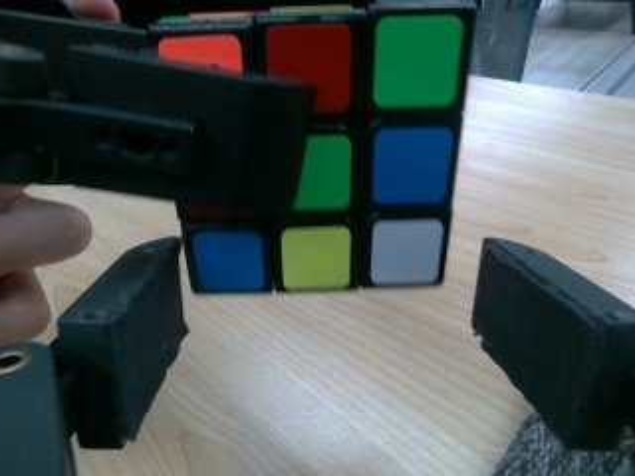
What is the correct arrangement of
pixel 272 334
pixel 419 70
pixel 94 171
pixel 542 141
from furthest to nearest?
pixel 542 141, pixel 272 334, pixel 419 70, pixel 94 171

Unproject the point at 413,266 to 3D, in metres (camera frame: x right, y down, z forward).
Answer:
(0.023, 0.007, 0.107)

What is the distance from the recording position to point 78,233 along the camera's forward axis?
0.416ft

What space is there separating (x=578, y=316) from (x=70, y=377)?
0.307 ft

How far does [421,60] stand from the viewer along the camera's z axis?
87 millimetres

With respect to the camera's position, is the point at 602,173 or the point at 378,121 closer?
the point at 378,121

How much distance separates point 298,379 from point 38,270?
8.08 inches

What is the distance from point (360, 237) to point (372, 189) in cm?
1.2

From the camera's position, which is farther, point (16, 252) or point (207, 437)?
point (207, 437)

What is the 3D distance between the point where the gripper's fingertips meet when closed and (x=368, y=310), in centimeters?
12.8

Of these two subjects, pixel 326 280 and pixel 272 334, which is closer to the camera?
pixel 326 280

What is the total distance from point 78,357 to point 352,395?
0.14 metres

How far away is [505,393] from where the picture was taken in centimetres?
19.1

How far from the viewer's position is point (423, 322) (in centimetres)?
22.5

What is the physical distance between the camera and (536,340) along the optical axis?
94 millimetres

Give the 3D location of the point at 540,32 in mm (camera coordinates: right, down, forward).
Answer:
(1338, -1236, 2653)

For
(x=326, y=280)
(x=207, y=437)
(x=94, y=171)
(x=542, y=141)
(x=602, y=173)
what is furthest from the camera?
(x=542, y=141)

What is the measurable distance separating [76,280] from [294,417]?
0.586 ft

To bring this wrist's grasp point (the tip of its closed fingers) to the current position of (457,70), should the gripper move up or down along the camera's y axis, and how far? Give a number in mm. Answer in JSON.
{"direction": "up", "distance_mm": 40}

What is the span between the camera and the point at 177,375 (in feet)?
0.69

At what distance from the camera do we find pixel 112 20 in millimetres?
129

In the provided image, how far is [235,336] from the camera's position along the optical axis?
0.744 ft

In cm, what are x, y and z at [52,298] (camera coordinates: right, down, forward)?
(-16.7, 3.8, 26.2)

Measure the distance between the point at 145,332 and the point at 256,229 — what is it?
0.110 feet

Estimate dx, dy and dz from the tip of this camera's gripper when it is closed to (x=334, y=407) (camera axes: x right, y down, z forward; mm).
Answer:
(5, 69, 79)

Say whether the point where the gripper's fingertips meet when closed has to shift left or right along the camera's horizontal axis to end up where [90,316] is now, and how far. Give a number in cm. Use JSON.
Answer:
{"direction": "left", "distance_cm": 4.4}

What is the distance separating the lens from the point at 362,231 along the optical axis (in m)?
0.10
